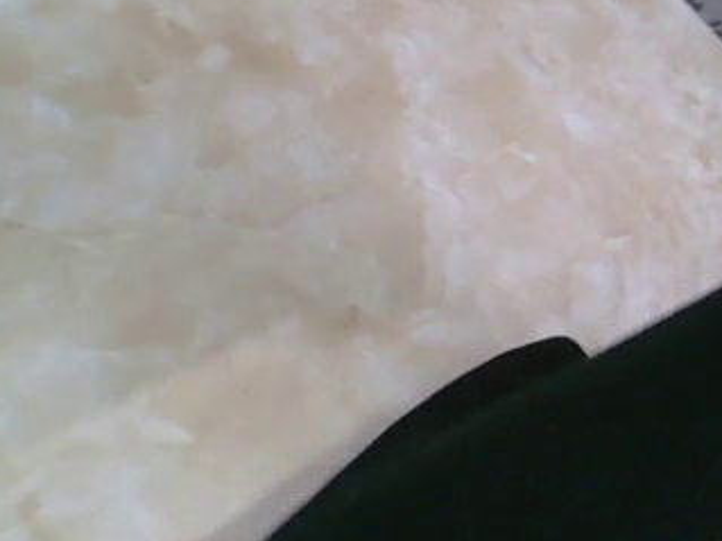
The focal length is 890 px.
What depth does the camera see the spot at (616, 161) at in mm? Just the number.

472

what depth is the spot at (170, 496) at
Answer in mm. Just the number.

289

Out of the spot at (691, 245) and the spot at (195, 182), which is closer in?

spot at (195, 182)

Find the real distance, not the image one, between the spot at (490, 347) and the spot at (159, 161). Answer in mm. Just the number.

153

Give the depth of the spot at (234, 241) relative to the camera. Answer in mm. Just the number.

343

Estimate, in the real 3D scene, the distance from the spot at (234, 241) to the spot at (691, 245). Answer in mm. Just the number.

252

